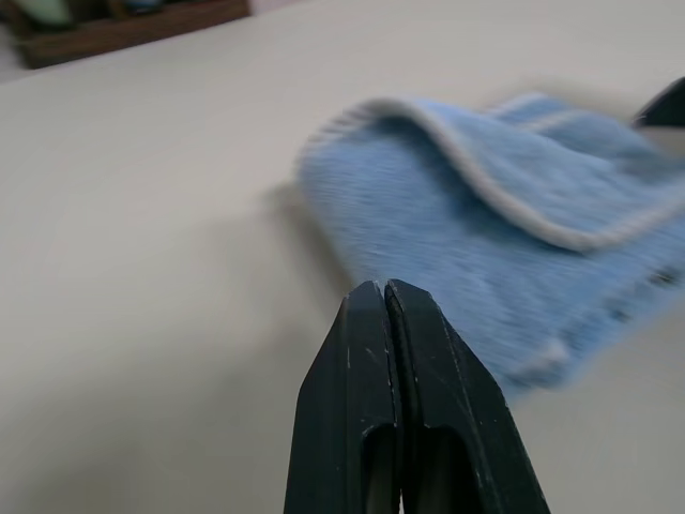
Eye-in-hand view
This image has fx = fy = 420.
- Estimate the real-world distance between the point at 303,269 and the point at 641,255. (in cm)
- roughly 13.1cm
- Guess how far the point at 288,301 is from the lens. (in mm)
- Depth: 170mm.
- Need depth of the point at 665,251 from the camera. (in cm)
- Approximately 16.0cm.
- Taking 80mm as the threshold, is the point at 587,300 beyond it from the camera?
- Yes.
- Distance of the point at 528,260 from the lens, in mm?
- 148mm.
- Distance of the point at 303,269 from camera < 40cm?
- Yes.
